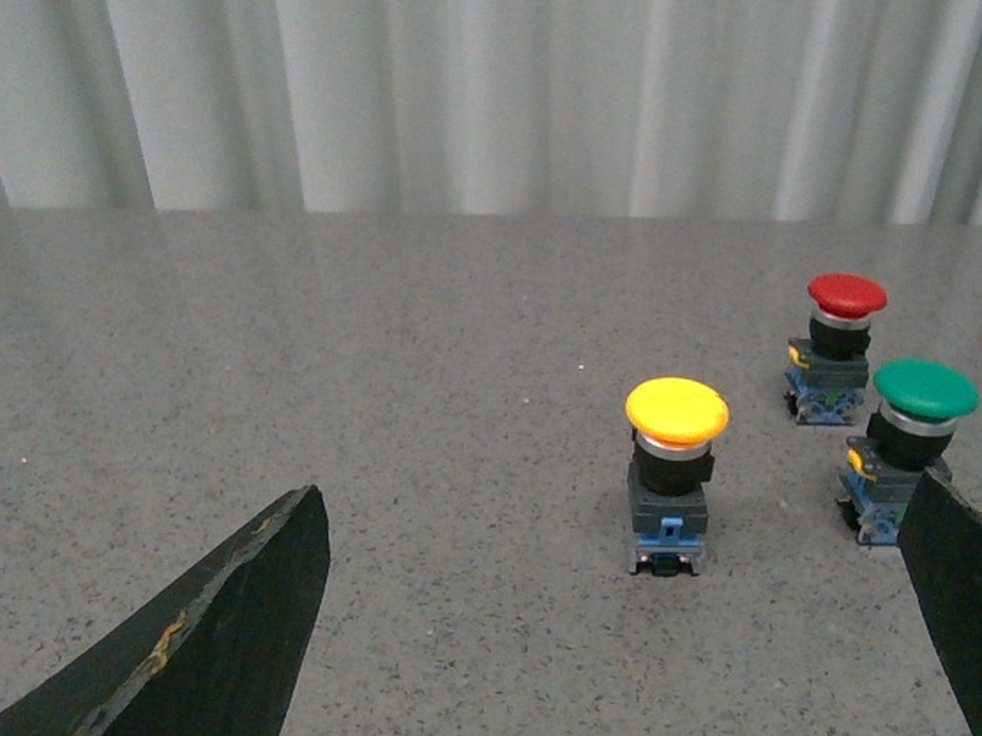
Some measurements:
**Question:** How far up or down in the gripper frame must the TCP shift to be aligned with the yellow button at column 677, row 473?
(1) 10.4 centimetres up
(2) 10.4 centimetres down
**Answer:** 2

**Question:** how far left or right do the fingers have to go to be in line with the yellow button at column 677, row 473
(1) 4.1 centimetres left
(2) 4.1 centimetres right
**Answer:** 2

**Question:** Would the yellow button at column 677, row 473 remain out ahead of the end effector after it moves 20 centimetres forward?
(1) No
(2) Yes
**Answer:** 1

